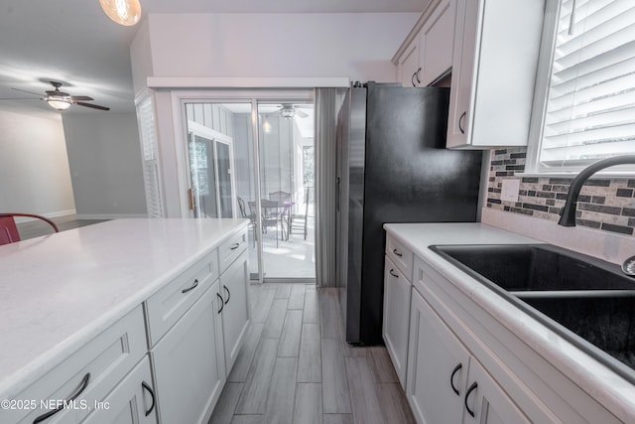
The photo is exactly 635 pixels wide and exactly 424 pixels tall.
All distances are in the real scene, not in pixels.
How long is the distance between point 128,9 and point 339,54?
71.7 inches

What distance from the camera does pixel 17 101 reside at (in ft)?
17.0

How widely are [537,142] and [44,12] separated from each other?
13.4 ft

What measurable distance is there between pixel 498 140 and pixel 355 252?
1.04 m

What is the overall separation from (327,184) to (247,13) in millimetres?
1841

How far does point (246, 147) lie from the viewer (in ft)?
9.30

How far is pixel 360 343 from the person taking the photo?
1861 mm

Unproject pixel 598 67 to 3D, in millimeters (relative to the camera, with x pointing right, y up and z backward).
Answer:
(1155, 595, -1017)

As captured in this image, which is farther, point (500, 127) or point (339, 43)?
point (339, 43)

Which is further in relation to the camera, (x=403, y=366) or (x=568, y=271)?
(x=403, y=366)

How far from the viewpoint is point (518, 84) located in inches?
49.3

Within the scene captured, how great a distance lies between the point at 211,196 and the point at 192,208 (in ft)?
0.97

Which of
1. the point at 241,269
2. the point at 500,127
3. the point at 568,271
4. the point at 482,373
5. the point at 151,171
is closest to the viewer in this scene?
the point at 482,373

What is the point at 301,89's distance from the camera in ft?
8.36

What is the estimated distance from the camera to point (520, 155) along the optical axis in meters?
1.37

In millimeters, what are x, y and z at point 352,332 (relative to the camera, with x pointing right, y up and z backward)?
(261, -890, -1835)

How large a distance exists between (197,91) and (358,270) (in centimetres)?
239

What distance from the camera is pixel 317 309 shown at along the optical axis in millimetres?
2375

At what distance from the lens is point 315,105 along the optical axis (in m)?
2.51

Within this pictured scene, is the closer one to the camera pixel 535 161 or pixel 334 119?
pixel 535 161

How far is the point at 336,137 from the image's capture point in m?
2.54

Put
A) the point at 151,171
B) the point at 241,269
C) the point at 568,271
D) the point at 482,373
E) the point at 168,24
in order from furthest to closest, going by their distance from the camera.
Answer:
1. the point at 151,171
2. the point at 168,24
3. the point at 241,269
4. the point at 568,271
5. the point at 482,373

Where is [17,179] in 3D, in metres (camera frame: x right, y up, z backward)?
(-7.35, 0.80, -6.06)
